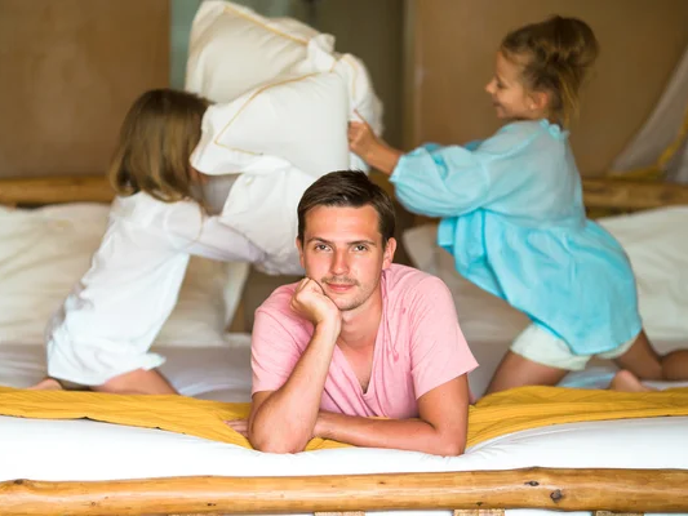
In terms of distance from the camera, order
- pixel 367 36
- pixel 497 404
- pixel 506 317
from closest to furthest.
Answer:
pixel 497 404 → pixel 506 317 → pixel 367 36

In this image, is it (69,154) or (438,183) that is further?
(69,154)

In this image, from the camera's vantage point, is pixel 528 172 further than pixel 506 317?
No

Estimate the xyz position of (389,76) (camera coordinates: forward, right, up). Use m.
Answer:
(4.68, 0.21, 0.86)

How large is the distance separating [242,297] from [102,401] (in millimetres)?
2067

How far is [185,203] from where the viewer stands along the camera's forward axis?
262 cm

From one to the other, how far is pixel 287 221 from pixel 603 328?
2.88ft

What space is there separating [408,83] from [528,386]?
1899 millimetres

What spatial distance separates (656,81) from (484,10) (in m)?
0.74

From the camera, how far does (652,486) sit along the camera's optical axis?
68.2 inches

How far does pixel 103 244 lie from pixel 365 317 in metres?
0.95

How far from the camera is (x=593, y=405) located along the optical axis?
2107 millimetres

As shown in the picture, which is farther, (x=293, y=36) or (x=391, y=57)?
(x=391, y=57)

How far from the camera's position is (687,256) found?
3542mm

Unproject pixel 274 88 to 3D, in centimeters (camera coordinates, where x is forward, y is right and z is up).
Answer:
(244, -17, 42)

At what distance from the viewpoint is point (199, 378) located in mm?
2872

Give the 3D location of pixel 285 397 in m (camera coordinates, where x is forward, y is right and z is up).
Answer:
(1.85, -0.11, -0.26)

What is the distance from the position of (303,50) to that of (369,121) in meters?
0.26

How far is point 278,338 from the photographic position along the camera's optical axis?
6.57 ft

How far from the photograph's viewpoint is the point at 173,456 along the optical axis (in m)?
1.77

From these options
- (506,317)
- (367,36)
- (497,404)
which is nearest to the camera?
(497,404)

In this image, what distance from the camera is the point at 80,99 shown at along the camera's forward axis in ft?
12.7

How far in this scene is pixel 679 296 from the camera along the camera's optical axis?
3.45m
